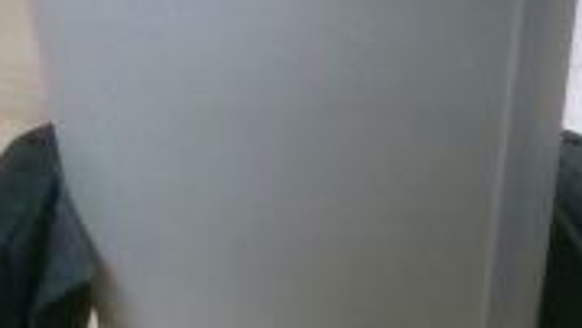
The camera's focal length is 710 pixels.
Depth to the spot at pixel (11, 47), please. Reply in plain English.
Answer:
Approximately 37.1 cm.
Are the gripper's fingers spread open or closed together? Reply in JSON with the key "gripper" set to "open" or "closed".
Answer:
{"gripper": "open"}
Find the real distance, not the image one, between the spot at pixel (11, 47) and the point at pixel (300, 102). Reply in plain English.
Answer:
Close to 35.8 cm.
The point at pixel (300, 102) — depth? Reply in plain English.
Answer:
It's 5.3 cm away.
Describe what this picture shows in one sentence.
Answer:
A blurry close-up of a smooth, plain grey object fills most of the view, with dark gripper fingers at the left and right edges.
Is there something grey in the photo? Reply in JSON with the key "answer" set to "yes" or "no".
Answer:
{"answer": "yes"}
Looking at this photo, what's the depth of the spot at pixel (460, 287)? Reply in plain English.
Answer:
It's roughly 6.4 cm from the lens.
